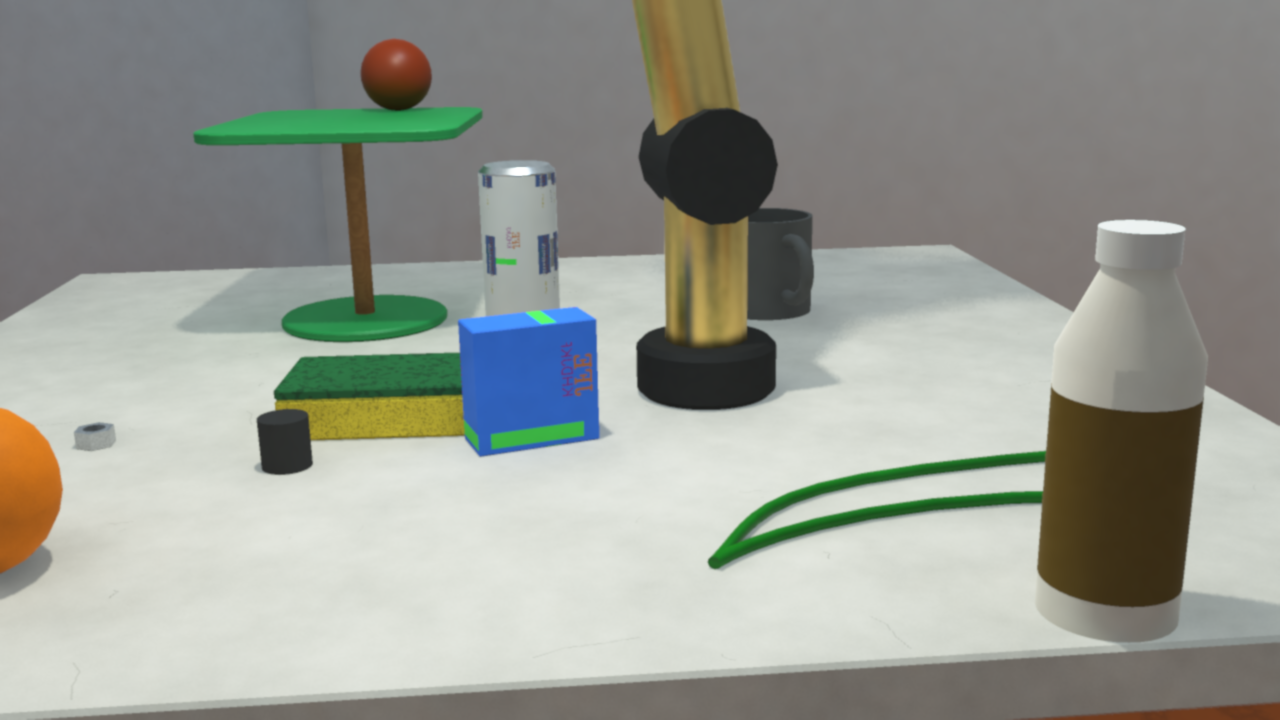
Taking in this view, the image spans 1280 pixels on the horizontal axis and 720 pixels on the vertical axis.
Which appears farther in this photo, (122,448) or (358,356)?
(358,356)

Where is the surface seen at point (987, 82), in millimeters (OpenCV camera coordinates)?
(840, -671, 3008)

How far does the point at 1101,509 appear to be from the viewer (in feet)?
1.53

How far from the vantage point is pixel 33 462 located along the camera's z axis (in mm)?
533

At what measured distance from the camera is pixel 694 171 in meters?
0.72

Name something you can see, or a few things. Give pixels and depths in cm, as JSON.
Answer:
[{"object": "ball", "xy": [396, 74], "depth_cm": 97.9}, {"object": "box", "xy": [529, 380], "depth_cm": 68.5}]

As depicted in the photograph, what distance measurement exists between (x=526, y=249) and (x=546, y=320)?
0.17m

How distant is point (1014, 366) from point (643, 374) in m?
0.26

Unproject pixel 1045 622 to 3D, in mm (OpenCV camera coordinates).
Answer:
(161, 104, 493)

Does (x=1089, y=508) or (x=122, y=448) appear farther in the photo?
(x=122, y=448)

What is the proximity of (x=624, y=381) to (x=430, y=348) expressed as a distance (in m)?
0.17

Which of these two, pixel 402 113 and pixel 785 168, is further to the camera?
pixel 785 168

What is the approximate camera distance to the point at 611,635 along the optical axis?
489mm

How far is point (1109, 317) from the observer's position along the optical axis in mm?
455

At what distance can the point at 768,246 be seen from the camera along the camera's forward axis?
3.135ft

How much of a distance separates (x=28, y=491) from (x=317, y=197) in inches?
161.72

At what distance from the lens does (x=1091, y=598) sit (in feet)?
1.56

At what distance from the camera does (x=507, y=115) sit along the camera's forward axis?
12.839 ft
